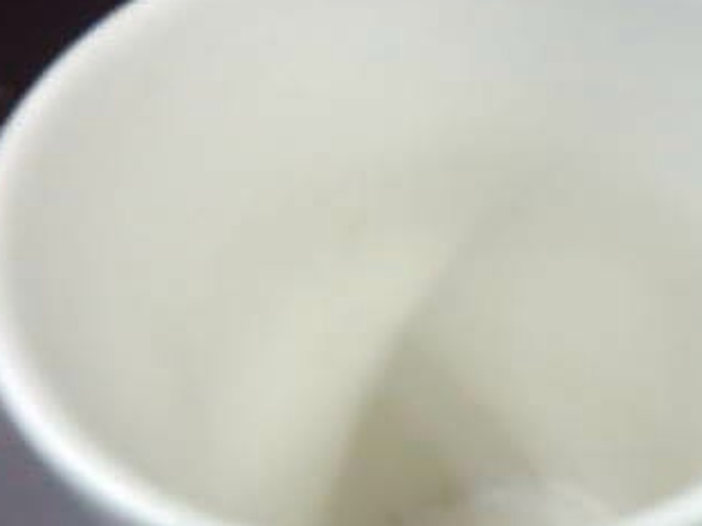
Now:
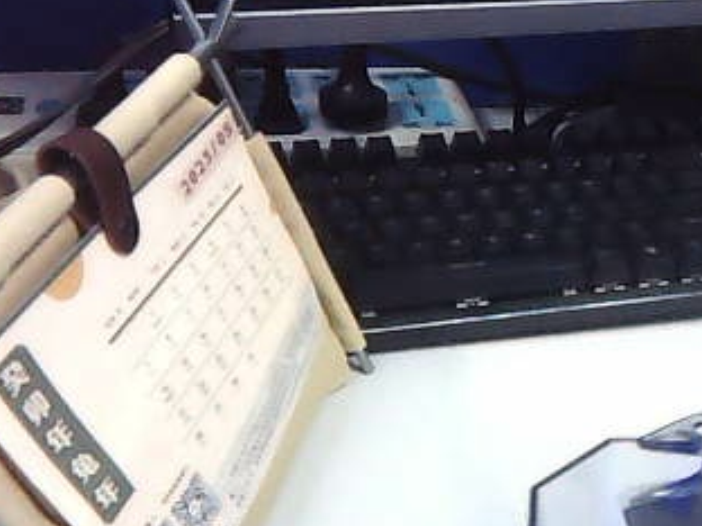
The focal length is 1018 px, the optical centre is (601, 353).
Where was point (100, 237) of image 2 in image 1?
out of view
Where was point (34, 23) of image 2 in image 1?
out of view
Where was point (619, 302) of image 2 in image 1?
hidden
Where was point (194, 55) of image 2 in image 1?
out of view
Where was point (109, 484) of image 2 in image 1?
out of view
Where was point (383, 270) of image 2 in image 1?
out of view
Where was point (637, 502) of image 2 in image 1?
out of view
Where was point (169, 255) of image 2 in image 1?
out of view
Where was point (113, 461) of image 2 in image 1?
out of view
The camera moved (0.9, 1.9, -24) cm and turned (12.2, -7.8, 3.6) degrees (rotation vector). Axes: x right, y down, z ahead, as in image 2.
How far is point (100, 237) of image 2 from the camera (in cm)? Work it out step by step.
Match in image 1: out of view, so can't triangulate
Estimated depth: about 31.9 cm
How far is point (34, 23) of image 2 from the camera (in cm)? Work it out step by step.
Match in image 1: out of view, so can't triangulate
Estimated depth: about 58.6 cm
